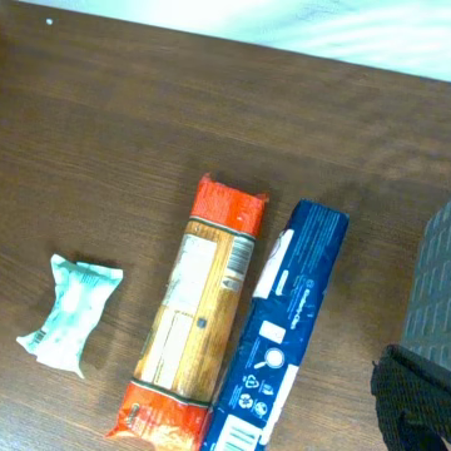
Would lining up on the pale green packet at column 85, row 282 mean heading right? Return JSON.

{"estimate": false}

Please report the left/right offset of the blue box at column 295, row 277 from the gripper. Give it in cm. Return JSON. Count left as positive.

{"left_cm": -11.0}

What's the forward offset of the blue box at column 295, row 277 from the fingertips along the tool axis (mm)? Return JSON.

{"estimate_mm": 258}

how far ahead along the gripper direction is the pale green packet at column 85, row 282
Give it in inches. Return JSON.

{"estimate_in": 12.0}

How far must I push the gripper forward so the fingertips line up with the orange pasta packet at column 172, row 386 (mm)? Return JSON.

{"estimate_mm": 224}

